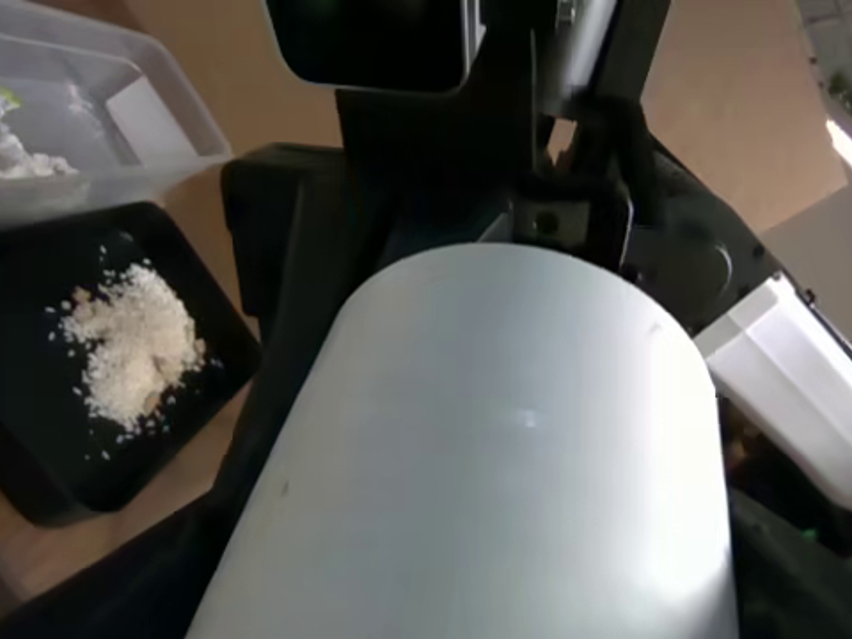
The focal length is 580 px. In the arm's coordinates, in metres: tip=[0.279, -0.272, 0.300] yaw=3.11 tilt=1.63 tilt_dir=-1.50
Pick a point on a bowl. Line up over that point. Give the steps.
Bowl: at (496, 442)
Going straight down, the gripper lands at: (458, 524)
Error right in the image ~ -0.019 m (measured in the arm's xy plane; from this camera angle, the point appears right of the landing spot)
Error up in the image ~ -0.018 m (measured in the arm's xy plane; from this camera angle, the point appears above the landing spot)
Image right, in the arm's axes = (cos(yaw), sin(yaw)) = (cos(3.11), sin(3.11)) = (-1.000, 0.032)
Image up, in the arm's axes = (-sin(yaw), cos(yaw)) = (-0.032, -1.000)
Move = error right * image right + error up * image up = -0.019 * (-1.000, 0.032) + (-0.018) * (-0.032, -1.000) = (0.020, 0.017) m
New position = tip + move = (0.279, -0.272) + (0.020, 0.017) = (0.299, -0.255) m
Distance to move = sqrt(0.020**2 + 0.017**2) = 0.026 m
Lined up before moving (within 0.02 m)? 0.026 >= 0.02, so no
